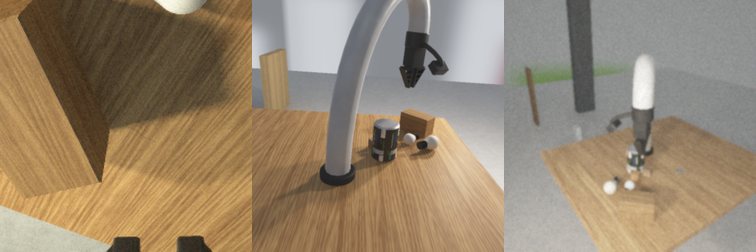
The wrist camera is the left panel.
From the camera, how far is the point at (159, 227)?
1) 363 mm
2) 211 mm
1
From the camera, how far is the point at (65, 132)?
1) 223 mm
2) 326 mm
1
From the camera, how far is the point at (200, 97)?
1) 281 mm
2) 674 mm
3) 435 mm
1
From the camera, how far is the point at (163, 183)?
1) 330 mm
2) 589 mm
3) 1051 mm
1
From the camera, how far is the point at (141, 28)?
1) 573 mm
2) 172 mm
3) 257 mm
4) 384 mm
3
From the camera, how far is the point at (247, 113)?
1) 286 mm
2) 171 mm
1
